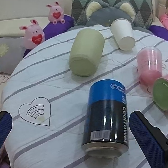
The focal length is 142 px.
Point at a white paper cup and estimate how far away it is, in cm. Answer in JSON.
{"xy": [123, 33], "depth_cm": 37.2}
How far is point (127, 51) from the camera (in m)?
0.391
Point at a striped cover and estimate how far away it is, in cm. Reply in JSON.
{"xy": [49, 161], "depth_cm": 18.1}
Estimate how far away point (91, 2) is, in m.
0.951
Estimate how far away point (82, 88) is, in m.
0.292
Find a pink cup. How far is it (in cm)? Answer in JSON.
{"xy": [151, 64], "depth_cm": 26.2}
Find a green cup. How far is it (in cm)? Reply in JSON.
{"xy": [86, 52], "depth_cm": 29.4}
